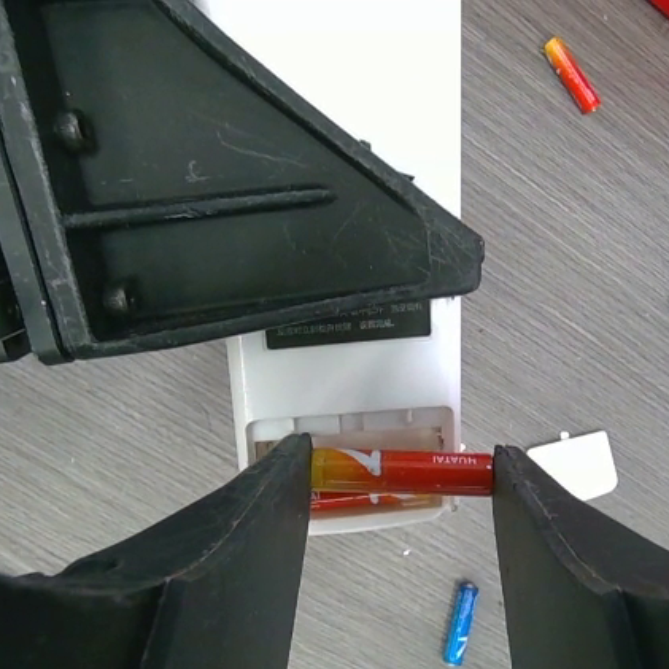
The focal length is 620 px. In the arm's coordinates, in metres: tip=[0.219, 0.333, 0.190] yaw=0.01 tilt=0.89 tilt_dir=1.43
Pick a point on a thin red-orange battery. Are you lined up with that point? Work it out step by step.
Thin red-orange battery: pixel (560, 58)
Spot straight below the gripper: (400, 454)
Error right in the image: about 0.112 m
Error up in the image: about 0.191 m
Image right, in the arm's axes = (cos(yaw), sin(yaw)) = (cos(0.01), sin(0.01)) = (1.000, 0.010)
Image up, in the arm's axes = (-sin(yaw), cos(yaw)) = (-0.010, 1.000)
Move = error right * image right + error up * image up = 0.112 * (1.000, 0.010) + 0.191 * (-0.010, 1.000) = (0.110, 0.192) m
Target = tip + move = (0.219, 0.333) + (0.110, 0.192) = (0.329, 0.525) m
Length of the move = sqrt(0.110^2 + 0.192^2) = 0.221 m
Lined up (within 0.02 m)? 0.221 >= 0.02, so no
